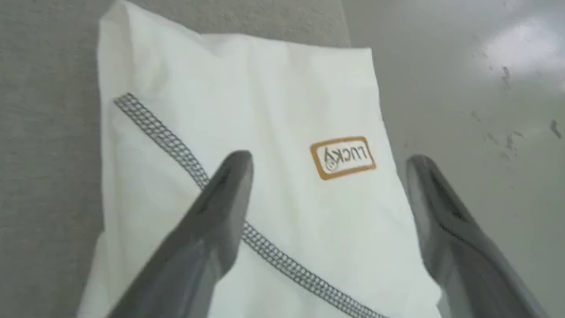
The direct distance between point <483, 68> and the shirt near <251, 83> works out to 937 mm.
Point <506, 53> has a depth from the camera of 1006 mm.
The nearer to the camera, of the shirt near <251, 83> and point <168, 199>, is point <168, 199>.
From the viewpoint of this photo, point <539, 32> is 1118 mm away.
